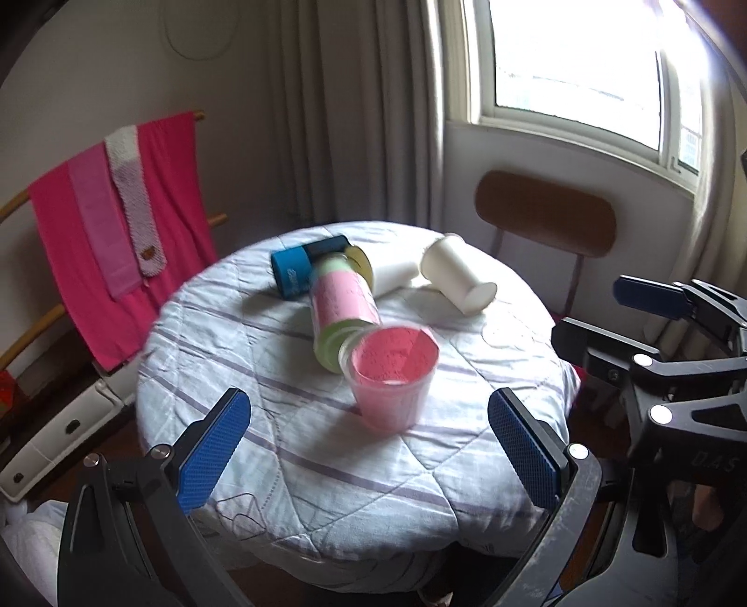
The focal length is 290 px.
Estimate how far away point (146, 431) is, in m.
0.207
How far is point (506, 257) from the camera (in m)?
0.876
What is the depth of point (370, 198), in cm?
106.1
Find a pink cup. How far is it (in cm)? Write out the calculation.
Location: (387, 365)
Edge pixels: (376, 326), (417, 420)
Size in pixels = sqrt((417 - 376)^2 + (420 - 326)^2) = 103 px
True size ≈ 8.1 cm
Distance from the camera = focal length * true size / size in pixels = 290 * 8.1 / 103 = 22.8 cm
